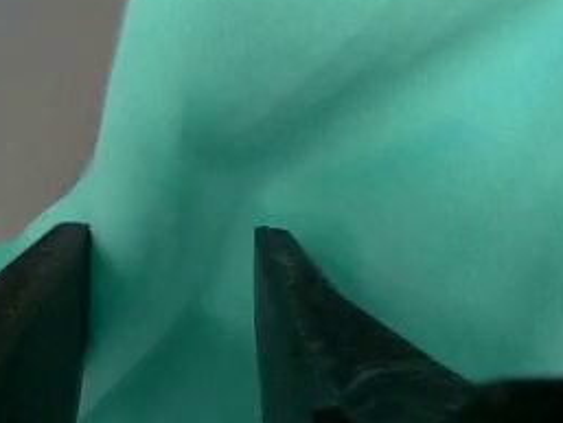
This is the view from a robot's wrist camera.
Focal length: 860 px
Is it the point at column 406, row 413 or the point at column 533, row 106 that's farther from the camera?
A) the point at column 533, row 106 B) the point at column 406, row 413
A)
Is it the point at column 395, row 393 or the point at column 347, row 88 that's farther from the camera?
A) the point at column 395, row 393 B) the point at column 347, row 88
B)
What depth would a depth sensor at the camera report for the point at column 270, row 108?
A) 10.0 cm B) 14.9 cm
B)
At what distance from the camera does the point at column 504, row 303 appear?
A) 16.2 cm B) 28.4 cm
A)
How far is the point at column 443, row 117 from where the picture was taken?
A) 7.2 cm B) 15.7 cm C) 3.3 cm D) 34.3 cm
B)
